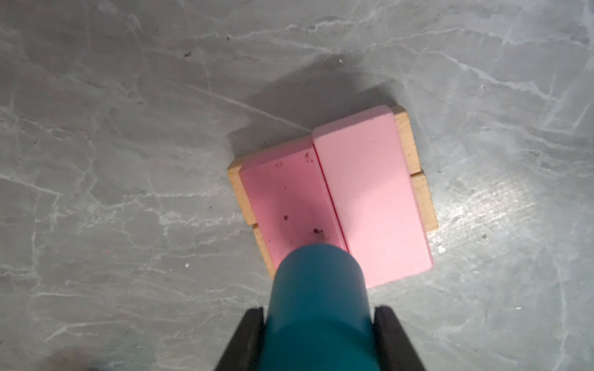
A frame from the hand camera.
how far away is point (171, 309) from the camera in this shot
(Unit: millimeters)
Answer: about 185 mm
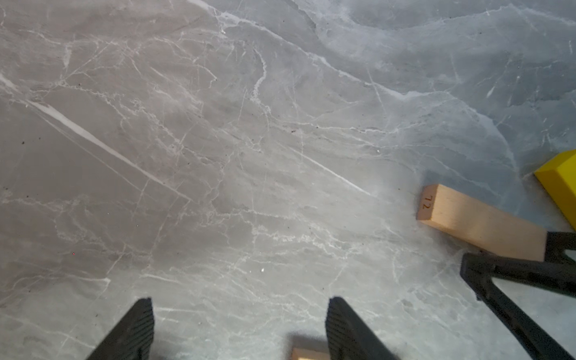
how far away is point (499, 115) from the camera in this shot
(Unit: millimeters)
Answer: about 239 mm
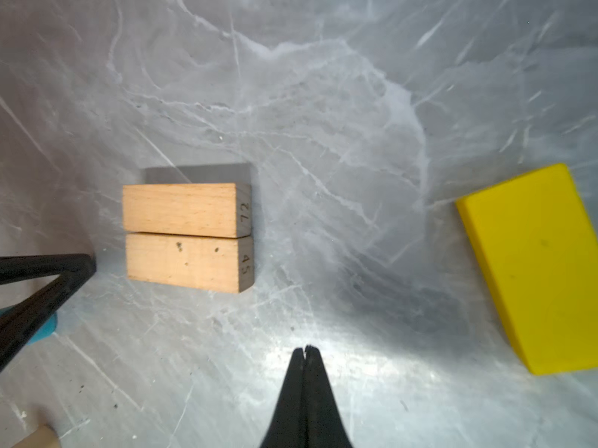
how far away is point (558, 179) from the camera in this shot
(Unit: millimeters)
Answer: about 76 mm
